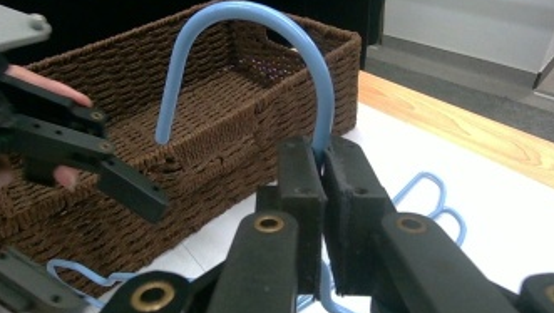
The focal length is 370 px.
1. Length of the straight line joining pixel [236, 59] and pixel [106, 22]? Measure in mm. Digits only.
562
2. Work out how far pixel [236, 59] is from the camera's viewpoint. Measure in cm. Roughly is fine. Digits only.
59
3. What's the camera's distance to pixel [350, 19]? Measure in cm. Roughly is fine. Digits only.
166
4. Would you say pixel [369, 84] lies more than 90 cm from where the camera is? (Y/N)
N
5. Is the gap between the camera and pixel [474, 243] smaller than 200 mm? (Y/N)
N
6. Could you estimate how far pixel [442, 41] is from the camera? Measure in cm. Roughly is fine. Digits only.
172
